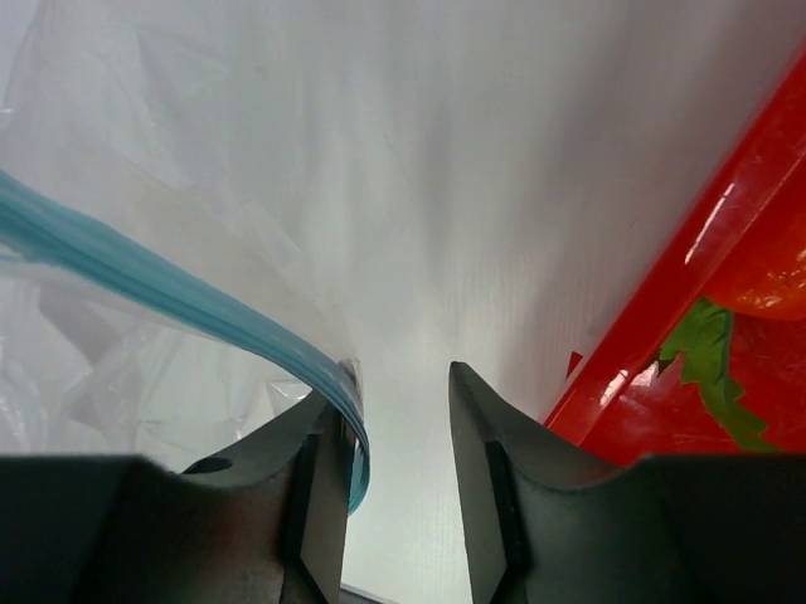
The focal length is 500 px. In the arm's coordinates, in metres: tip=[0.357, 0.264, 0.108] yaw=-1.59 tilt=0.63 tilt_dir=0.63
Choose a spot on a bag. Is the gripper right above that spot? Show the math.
Bag: at (110, 305)
Where the gripper would land: (486, 279)
Gap right in the picture ≈ -0.262 m
Gap up in the picture ≈ -0.049 m
Picture right, in the arm's axes = (cos(yaw), sin(yaw)) = (cos(-1.59), sin(-1.59)) = (-0.019, -1.000)
Picture up, in the arm's axes = (-sin(yaw), cos(yaw)) = (1.000, -0.019)
Move = gap right × picture right + gap up × picture up = -0.262 × (-0.019, -1.000) + (-0.049) × (1.000, -0.019) = (-0.044, 0.263) m
Goal = tip + move = (0.357, 0.264) + (-0.044, 0.263) = (0.313, 0.527) m
Distance to move = √((-0.044)² + 0.263²) = 0.267 m
Lined up (within 0.02 m)? 0.267 ≥ 0.02, so no
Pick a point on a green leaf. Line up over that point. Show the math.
Green leaf: at (700, 336)
Where the gripper would land: (486, 279)
Gap right in the picture ≈ 0.086 m
Gap up in the picture ≈ 0.001 m
Picture right, in the arm's axes = (cos(yaw), sin(yaw)) = (cos(-1.59), sin(-1.59)) = (-0.019, -1.000)
Picture up, in the arm's axes = (-sin(yaw), cos(yaw)) = (1.000, -0.019)
Move = gap right × picture right + gap up × picture up = 0.086 × (-0.019, -1.000) + 0.001 × (1.000, -0.019) = (-0.001, -0.086) m
Goal = tip + move = (0.357, 0.264) + (-0.001, -0.086) = (0.356, 0.178) m
Distance to move = √((-0.001)² + (-0.086)²) = 0.086 m
Lined up before the move (within 0.02 m)? 0.086 ≥ 0.02, so no
